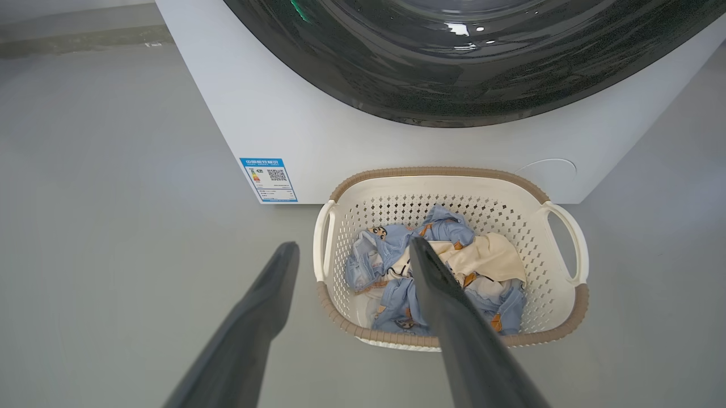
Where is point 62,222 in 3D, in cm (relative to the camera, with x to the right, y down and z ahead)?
(-56.7, 4.7, 49.7)

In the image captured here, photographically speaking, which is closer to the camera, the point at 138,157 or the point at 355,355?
the point at 355,355

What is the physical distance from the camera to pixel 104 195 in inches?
21.01

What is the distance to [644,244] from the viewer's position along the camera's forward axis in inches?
17.34

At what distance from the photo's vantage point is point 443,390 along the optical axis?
33.7 centimetres

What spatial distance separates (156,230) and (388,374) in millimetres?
450

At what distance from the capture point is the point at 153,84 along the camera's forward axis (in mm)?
759

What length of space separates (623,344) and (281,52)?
545 millimetres

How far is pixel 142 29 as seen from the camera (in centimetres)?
81.9

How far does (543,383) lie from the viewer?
0.335 metres

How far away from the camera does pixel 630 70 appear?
23.6 cm

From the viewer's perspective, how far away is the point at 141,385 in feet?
1.136

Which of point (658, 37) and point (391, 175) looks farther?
point (391, 175)

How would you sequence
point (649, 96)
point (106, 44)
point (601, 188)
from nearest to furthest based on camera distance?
point (649, 96) < point (601, 188) < point (106, 44)

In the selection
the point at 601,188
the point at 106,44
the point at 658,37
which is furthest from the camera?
the point at 106,44

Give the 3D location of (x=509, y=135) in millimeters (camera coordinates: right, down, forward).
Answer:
(190, -80, 356)

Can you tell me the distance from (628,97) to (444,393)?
410 mm

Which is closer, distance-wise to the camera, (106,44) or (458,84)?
(458,84)

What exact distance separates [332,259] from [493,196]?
0.236m

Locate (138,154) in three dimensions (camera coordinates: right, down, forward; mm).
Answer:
(-492, -95, 597)

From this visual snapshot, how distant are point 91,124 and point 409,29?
2.736ft

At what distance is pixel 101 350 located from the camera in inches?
14.64

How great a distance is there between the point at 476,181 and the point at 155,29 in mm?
1033
